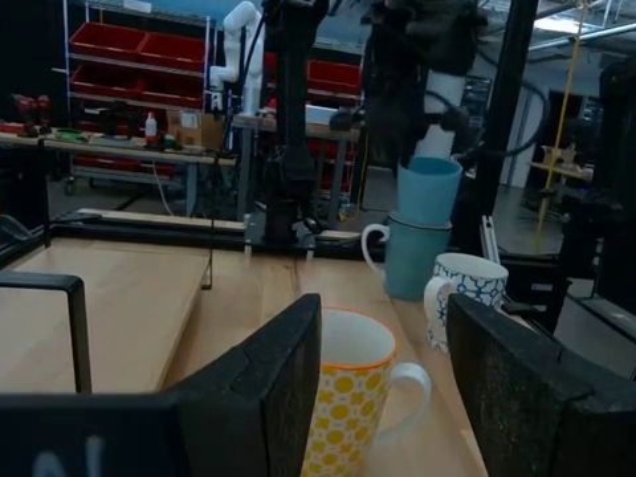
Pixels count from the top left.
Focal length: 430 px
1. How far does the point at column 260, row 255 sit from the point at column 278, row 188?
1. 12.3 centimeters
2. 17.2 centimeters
1. 12.3 centimeters
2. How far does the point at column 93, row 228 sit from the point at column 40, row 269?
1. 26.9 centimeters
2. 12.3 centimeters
1. 26.9 centimeters
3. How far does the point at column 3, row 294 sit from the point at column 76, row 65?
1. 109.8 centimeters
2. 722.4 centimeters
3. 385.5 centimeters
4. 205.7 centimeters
3. 385.5 centimeters
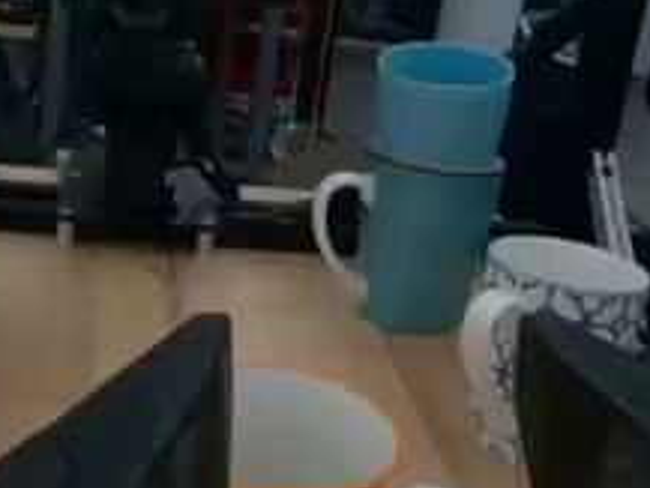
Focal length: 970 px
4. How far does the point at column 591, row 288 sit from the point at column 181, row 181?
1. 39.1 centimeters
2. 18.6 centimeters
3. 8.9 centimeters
1. 39.1 centimeters
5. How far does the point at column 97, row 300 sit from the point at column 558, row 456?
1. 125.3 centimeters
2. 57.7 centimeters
2. 57.7 centimeters
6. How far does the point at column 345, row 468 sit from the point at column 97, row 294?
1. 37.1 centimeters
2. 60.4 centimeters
1. 37.1 centimeters
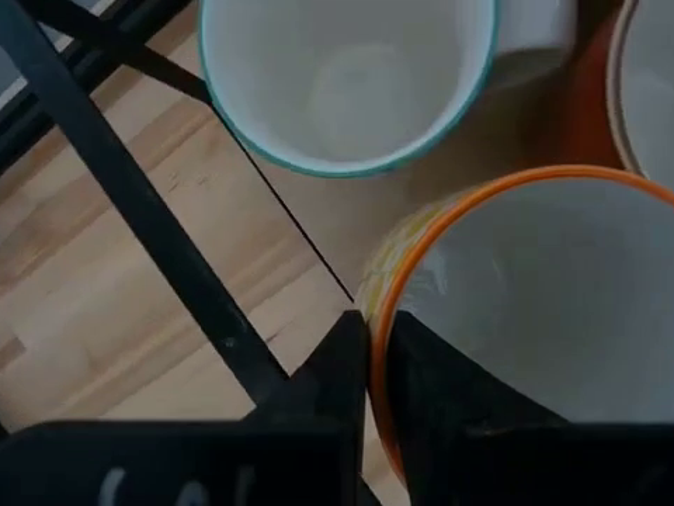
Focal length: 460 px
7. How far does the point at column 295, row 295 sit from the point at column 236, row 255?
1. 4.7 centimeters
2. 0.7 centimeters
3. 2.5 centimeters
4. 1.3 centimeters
1. 4.7 centimeters
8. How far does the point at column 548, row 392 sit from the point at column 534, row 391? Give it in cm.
0.4 centimeters.
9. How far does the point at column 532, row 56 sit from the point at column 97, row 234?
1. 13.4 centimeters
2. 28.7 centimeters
2. 28.7 centimeters
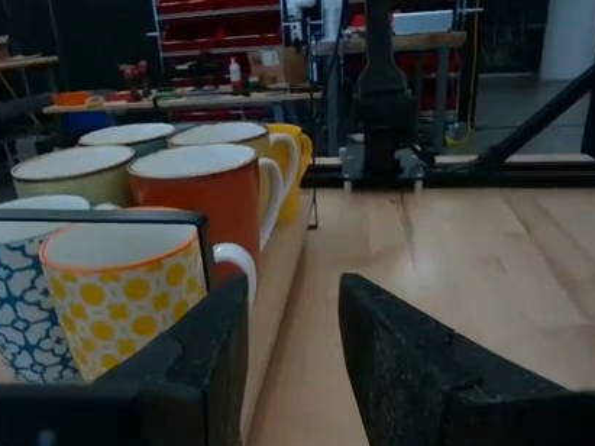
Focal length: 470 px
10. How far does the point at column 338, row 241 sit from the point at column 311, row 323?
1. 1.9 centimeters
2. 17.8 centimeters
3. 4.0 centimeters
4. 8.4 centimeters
2. 17.8 centimeters
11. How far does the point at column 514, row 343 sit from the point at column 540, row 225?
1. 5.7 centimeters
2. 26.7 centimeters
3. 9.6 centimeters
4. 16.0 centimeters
2. 26.7 centimeters
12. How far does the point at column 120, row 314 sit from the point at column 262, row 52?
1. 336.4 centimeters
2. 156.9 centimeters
1. 336.4 centimeters
